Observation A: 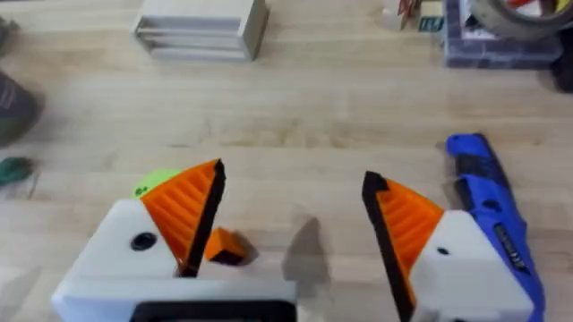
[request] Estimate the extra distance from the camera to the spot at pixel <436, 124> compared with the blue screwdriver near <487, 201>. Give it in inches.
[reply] 3.1 in
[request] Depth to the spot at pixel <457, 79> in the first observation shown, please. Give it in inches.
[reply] 17.2 in
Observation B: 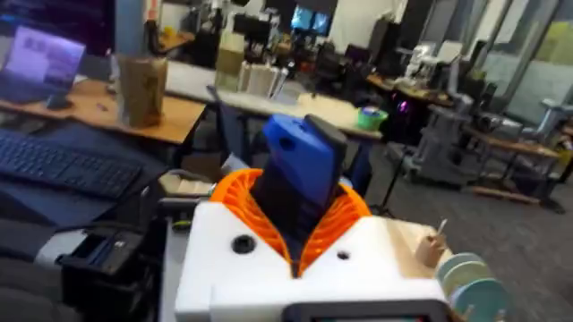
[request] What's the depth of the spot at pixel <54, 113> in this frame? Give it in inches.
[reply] 52.6 in
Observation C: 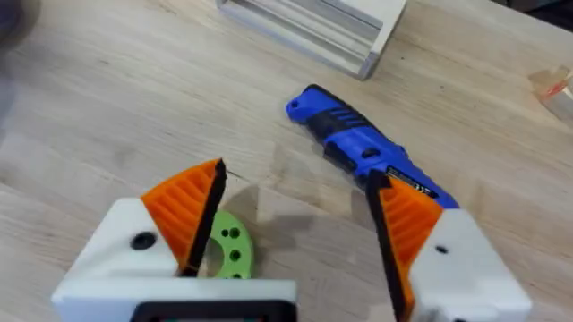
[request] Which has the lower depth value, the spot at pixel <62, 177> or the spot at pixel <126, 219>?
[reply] the spot at pixel <126, 219>
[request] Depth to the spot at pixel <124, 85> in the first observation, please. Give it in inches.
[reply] 20.6 in
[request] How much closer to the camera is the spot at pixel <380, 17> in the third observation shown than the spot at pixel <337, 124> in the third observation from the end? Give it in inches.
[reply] 4.9 in
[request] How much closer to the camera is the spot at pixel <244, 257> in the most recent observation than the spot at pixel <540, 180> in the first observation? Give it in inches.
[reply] 3.5 in
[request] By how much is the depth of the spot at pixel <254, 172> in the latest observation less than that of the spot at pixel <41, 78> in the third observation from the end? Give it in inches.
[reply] 9.4 in
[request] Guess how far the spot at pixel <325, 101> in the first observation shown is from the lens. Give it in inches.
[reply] 17.9 in
